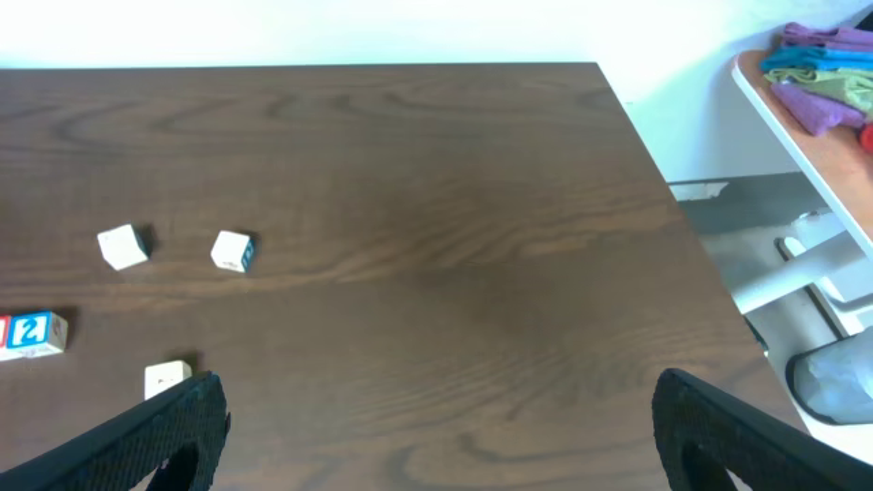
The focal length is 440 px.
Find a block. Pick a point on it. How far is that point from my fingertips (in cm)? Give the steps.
Where the fingertips would meet: pixel (431, 405), depth: about 9.5 cm
Block: pixel (123, 247), depth: about 43.5 cm
Ahead = object depth - fingertip depth = 43.5 - 9.5 = 34.0 cm
Right of the fingertips: about -30.6 cm
Down from the fingertips: about -3.0 cm
Straight-line distance = sqrt(ahead^2 + right^2 + down^2) = sqrt(34.0^2 + (-30.6)^2 + (-3.0)^2) = 45.8 cm
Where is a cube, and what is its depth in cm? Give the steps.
Location: (37, 333)
Opposite edges: (37, 313), (37, 356)
Apparent size = 356 - 313 = 43 px
Physical size: about 4.0 cm
Distance = focal length * physical size / apparent size = 440 * 4.0 / 43 = 40.9 cm
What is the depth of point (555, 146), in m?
0.651
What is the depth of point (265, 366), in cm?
43.3
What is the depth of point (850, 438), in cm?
144.1
